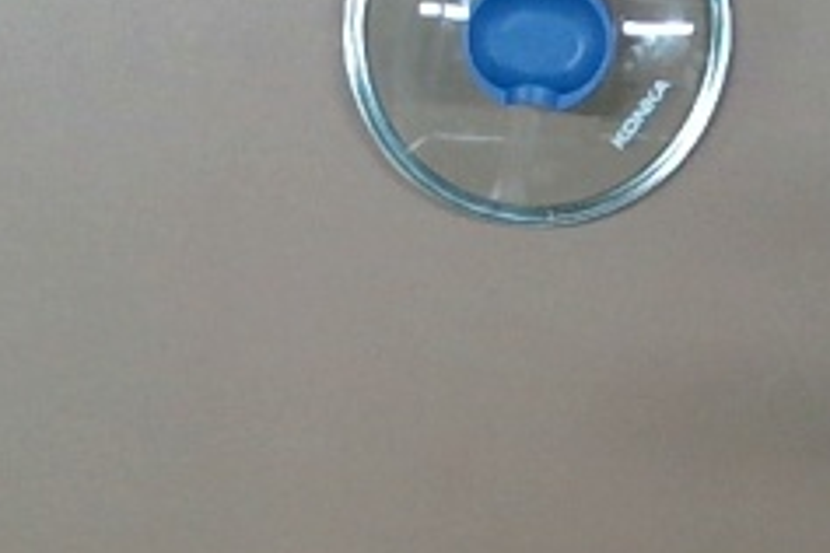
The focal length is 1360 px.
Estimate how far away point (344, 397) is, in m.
0.65
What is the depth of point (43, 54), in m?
0.63
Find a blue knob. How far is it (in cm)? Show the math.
Pixel: (544, 33)
Edge pixels: (465, 31), (615, 50)
Apparent span = sqrt((615 - 465)**2 + (50 - 31)**2) = 151 px
Real span ~ 6.2 cm
Depth = focal length * real span / apparent span = 1360 * 6.2 / 151 = 55.8 cm
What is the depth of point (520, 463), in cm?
64.7
